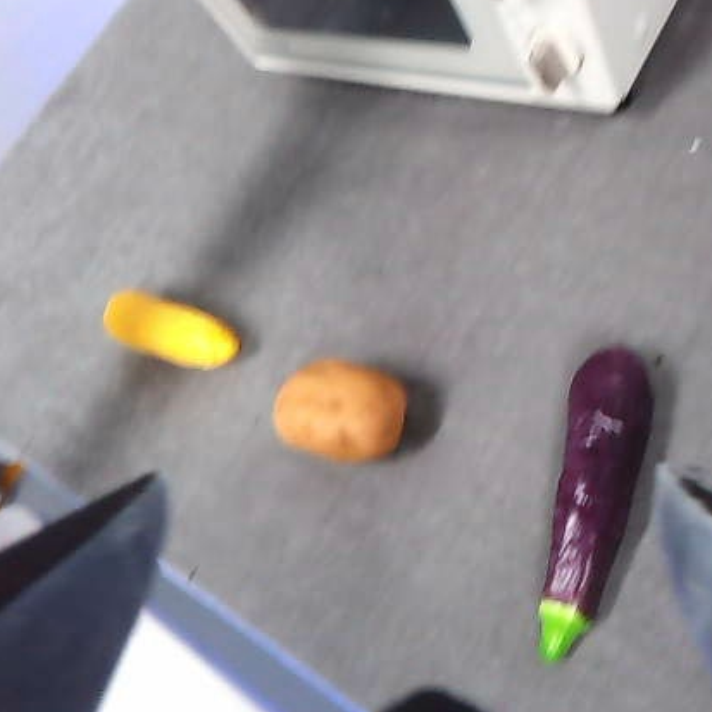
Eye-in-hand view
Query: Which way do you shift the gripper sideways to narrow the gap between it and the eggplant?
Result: right
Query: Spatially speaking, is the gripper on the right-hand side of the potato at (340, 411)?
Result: yes
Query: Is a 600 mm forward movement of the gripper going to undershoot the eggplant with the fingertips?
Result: no
